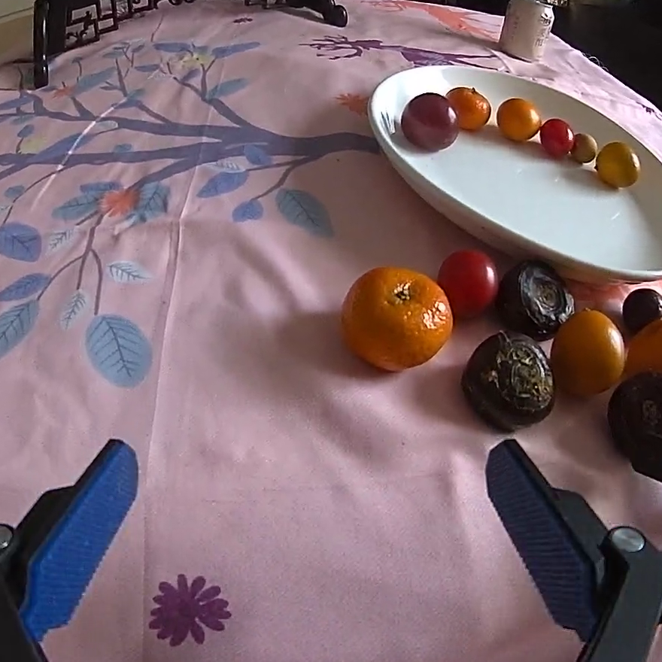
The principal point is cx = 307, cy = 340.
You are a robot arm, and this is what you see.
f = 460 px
position of the purple plum wrt camera, x right, y down, z forward, units centimetres?
Answer:
7.9, -12.8, 28.0
What is the 3D position of the mandarin relative to the camera, given as x, y, z in centimetres with axes x right, y down, z forward?
Answer:
3.3, 0.5, 17.5
